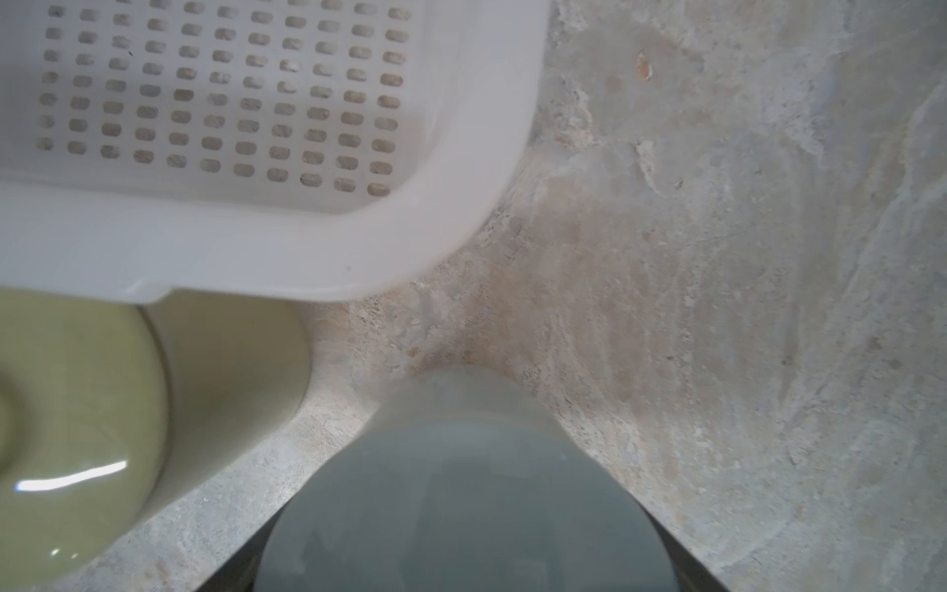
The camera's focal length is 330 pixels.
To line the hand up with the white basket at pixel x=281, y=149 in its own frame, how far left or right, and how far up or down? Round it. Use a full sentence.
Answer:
In the tool frame, pointing the fingers straight at the white basket at pixel x=281, y=149 calls for a shift of 9 centimetres left and 8 centimetres up.
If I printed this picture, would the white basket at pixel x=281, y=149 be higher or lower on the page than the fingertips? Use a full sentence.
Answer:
In the picture, the white basket at pixel x=281, y=149 appears higher than the fingertips.
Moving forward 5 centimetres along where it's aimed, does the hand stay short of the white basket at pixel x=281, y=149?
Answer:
yep
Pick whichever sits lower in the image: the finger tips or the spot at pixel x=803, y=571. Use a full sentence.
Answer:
In the image, the spot at pixel x=803, y=571 appears lower than the finger tips.
